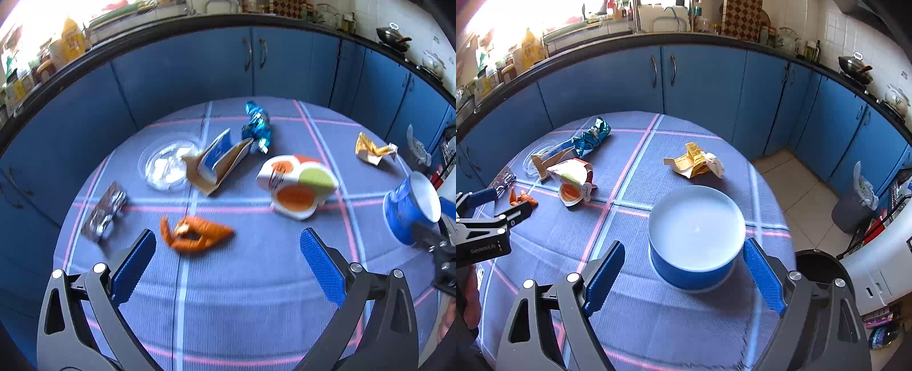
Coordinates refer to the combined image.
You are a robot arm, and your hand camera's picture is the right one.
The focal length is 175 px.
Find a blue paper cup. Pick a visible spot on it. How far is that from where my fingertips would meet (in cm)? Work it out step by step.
Where the fingertips would meet: pixel (685, 242), depth ≈ 12.9 cm
Blue paper cup: pixel (695, 231), depth ≈ 12.0 cm
Forward = object depth - fingertip depth = 12.0 - 12.9 = -0.9 cm
Right of the fingertips ≈ 0.7 cm
Down from the fingertips ≈ -1.0 cm
Total distance = sqrt(forward^2 + right^2 + down^2) = sqrt((-0.9)^2 + 0.7^2 + (-1.0)^2) = 1.5 cm
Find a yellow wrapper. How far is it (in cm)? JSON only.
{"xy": [695, 162], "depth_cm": 20.9}
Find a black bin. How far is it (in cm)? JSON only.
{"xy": [820, 265], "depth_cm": 22.4}
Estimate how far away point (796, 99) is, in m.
0.868
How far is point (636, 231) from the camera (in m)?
0.172
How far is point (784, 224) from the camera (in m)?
0.177
